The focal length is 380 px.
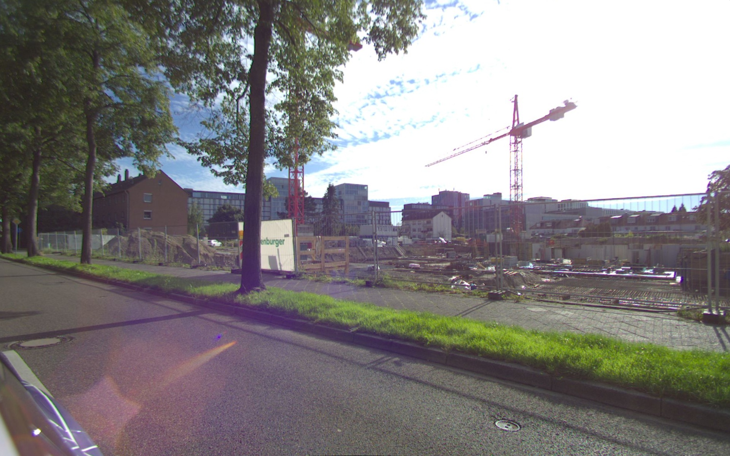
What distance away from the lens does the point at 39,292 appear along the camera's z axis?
36.1ft

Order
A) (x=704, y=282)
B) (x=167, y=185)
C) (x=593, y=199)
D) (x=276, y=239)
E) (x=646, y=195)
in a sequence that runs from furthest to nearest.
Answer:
(x=167, y=185), (x=704, y=282), (x=276, y=239), (x=593, y=199), (x=646, y=195)

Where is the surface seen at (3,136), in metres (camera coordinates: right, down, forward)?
(-20.09, -4.95, 21.41)

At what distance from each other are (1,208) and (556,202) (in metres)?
42.0

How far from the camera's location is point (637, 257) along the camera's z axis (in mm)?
55570

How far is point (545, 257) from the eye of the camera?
64637mm

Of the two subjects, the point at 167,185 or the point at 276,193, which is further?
the point at 167,185

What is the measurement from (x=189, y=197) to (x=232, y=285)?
63816 millimetres

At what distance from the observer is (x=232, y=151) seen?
9.94 meters

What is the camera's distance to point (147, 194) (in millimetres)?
62414

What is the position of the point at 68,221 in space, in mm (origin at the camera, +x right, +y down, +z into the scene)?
(-45797, -743, 59663)

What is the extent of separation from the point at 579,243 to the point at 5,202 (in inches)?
3465

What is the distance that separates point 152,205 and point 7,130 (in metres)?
44.2

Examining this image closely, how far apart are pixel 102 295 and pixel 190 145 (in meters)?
4.75

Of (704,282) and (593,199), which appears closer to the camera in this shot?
(593,199)

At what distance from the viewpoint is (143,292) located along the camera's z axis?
35.8ft

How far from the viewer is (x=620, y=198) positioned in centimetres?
668

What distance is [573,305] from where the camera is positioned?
81.4 feet

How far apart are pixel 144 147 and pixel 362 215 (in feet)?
50.2

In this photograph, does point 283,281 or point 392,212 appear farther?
point 283,281

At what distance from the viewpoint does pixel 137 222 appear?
61.3 metres

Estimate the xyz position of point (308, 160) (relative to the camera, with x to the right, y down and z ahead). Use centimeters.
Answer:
(-148, -185, 1096)

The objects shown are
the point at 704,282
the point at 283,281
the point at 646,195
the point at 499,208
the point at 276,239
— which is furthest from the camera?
the point at 704,282
